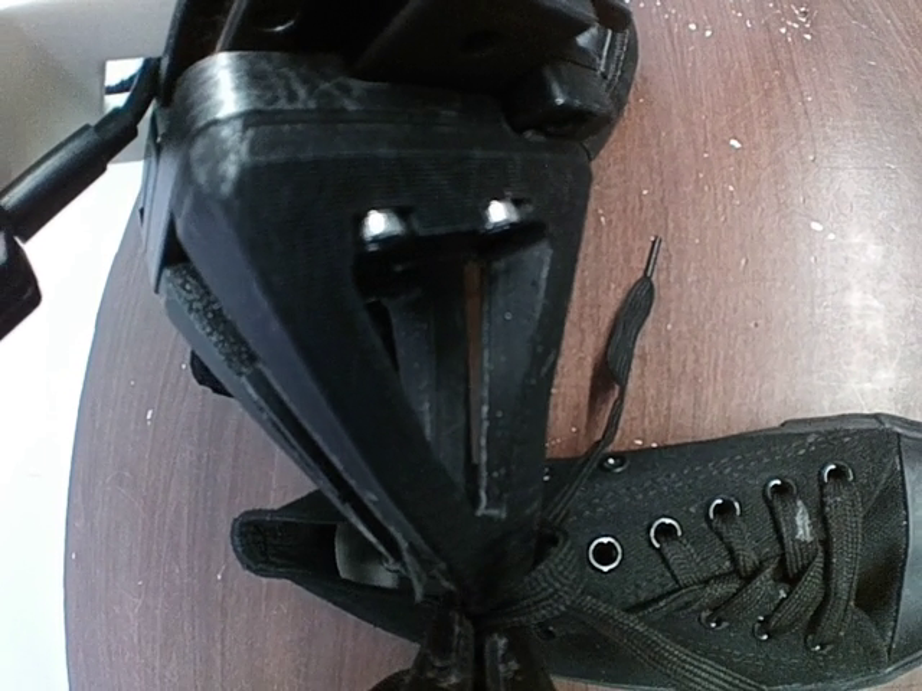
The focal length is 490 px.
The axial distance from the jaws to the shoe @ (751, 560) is 0.8 cm.
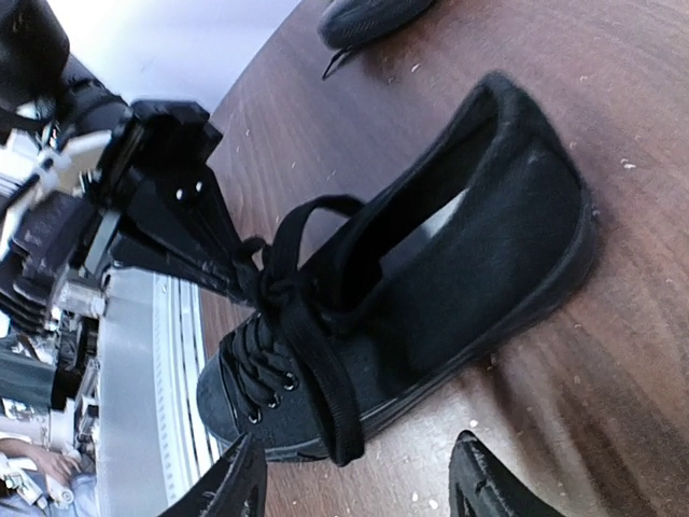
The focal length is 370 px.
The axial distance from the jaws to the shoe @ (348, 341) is 5.4 cm.
